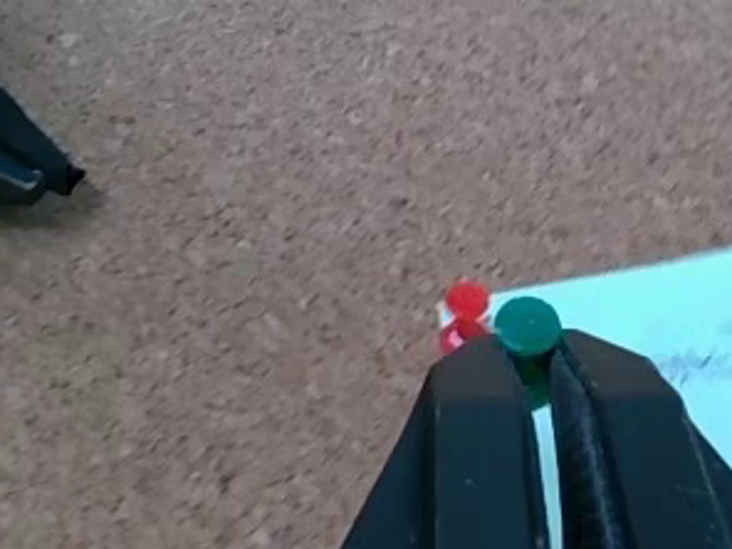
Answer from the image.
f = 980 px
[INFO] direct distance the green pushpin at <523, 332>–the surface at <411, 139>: 9.1 cm
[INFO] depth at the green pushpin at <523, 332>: 9.7 cm
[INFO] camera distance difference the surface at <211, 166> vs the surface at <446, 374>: 9.6 cm
